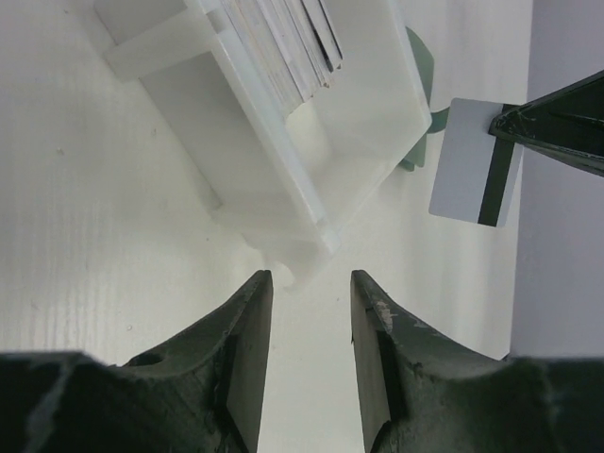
The estimated depth of the spot at pixel (x=487, y=113) from the camera is 278mm.
As the crow flies, the spot at pixel (x=450, y=216) to the spot at pixel (x=466, y=324) is 293mm.
The depth at the spot at pixel (x=163, y=76) is 181mm.
Between the spot at pixel (x=466, y=324) and the spot at pixel (x=82, y=372), the one that lies farther from the camera is the spot at pixel (x=466, y=324).
